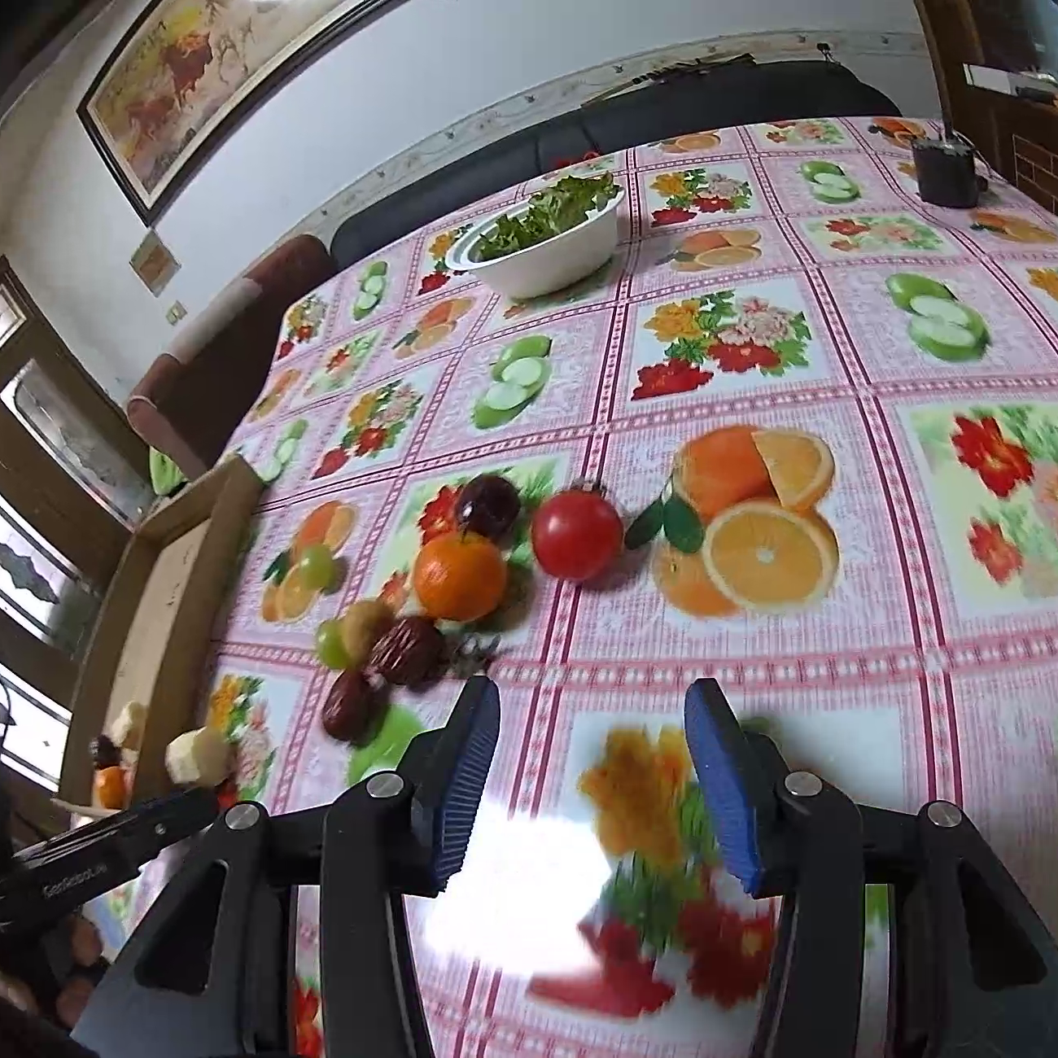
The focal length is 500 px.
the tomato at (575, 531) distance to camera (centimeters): 16.9
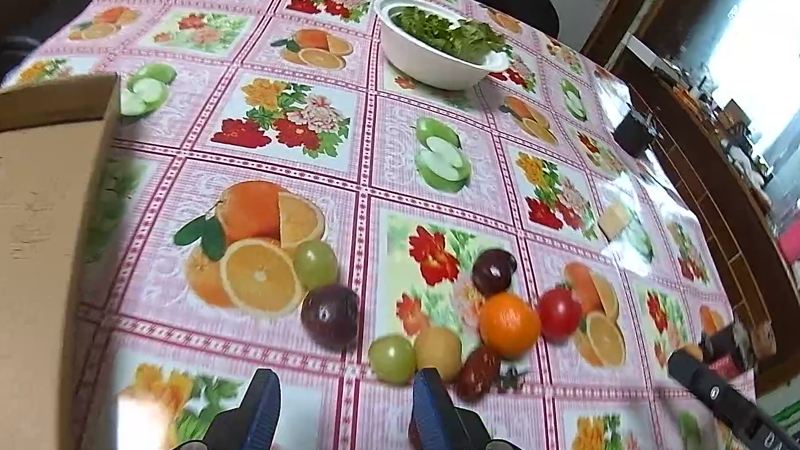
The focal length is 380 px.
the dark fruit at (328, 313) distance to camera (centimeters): 17.1
